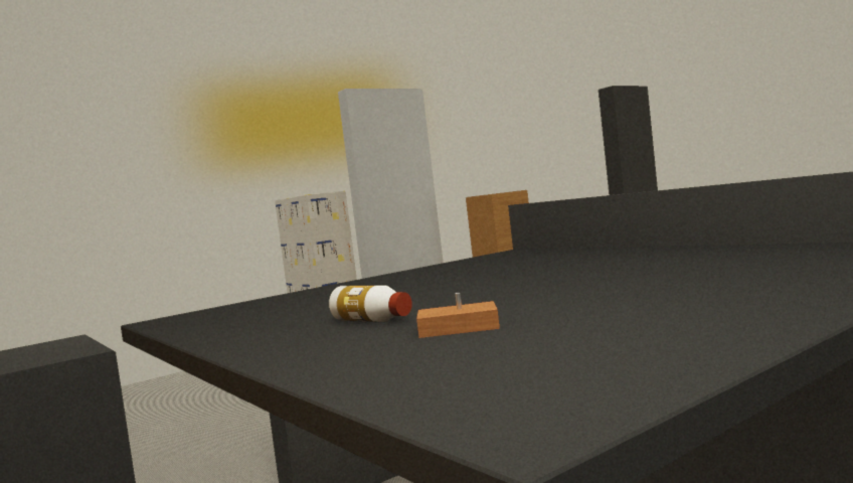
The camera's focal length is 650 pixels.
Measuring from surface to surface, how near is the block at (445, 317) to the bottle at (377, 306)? 46 mm.
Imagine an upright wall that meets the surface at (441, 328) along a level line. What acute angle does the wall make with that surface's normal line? 90°.
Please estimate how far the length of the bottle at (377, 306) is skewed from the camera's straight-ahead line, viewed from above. 49°.
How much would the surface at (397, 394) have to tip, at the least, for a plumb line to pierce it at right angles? 0°.
